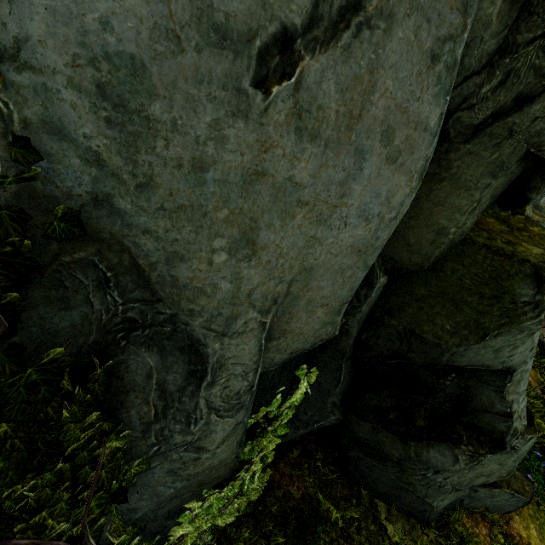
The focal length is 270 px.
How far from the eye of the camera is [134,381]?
7.42 ft

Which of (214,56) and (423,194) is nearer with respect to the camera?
(214,56)

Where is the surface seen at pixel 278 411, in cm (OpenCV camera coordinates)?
(7, 162, 318)

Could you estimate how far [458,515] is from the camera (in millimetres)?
4422

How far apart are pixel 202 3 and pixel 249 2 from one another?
0.22 metres

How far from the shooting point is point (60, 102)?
3.74 feet

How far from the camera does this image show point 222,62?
129 centimetres

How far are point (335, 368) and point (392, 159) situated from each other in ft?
9.23

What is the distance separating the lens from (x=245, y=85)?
1.36 m

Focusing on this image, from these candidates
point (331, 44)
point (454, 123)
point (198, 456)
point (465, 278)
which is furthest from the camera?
point (465, 278)

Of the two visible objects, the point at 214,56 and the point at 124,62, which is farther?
the point at 214,56

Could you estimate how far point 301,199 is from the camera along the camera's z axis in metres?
1.67

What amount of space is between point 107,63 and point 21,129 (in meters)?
0.45

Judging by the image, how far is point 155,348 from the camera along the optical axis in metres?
2.23

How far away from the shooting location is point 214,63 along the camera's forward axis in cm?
128

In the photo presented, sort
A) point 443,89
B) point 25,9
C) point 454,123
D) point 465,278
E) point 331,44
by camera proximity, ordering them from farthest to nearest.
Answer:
1. point 465,278
2. point 454,123
3. point 443,89
4. point 331,44
5. point 25,9

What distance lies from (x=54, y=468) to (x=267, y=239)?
234 cm

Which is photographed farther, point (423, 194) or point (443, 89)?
point (423, 194)

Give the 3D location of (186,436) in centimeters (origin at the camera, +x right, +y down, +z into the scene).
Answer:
(-77, 146, 243)

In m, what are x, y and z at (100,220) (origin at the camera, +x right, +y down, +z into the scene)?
(-0.93, -0.28, 1.47)

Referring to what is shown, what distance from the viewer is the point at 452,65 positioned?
1.65 m

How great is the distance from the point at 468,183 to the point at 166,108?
276 cm

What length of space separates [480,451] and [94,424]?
469 cm
